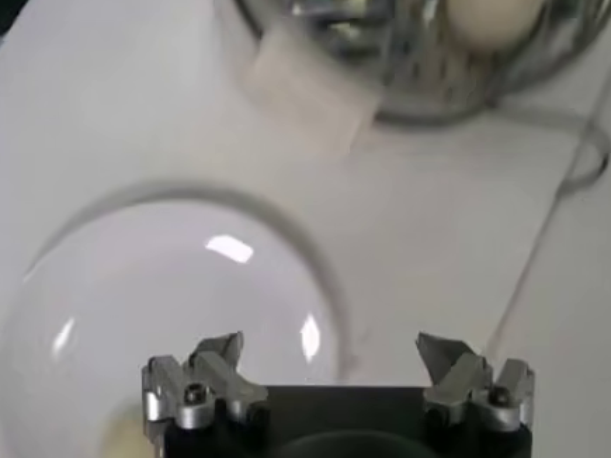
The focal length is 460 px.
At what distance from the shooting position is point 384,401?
15.7cm

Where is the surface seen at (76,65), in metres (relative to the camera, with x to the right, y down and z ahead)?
(-0.216, -0.154, 0.435)

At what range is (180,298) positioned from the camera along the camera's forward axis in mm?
448

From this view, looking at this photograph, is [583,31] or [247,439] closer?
[247,439]

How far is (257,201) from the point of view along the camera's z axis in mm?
468

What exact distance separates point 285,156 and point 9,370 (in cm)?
32.5

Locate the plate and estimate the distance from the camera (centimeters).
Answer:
(179, 325), 44.7 centimeters

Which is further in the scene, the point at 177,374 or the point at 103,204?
the point at 103,204

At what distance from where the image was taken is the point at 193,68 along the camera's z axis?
1.504 ft

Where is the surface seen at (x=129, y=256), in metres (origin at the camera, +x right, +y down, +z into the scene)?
(-0.167, 0.026, 0.437)

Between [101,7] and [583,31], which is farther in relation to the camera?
[101,7]

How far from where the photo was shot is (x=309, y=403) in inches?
6.14

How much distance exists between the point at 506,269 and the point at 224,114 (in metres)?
0.363

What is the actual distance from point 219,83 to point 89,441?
36.6cm

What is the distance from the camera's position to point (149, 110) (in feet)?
1.471

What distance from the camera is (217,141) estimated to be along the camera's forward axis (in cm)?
46.1

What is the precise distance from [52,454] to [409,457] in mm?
413

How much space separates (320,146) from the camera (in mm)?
485
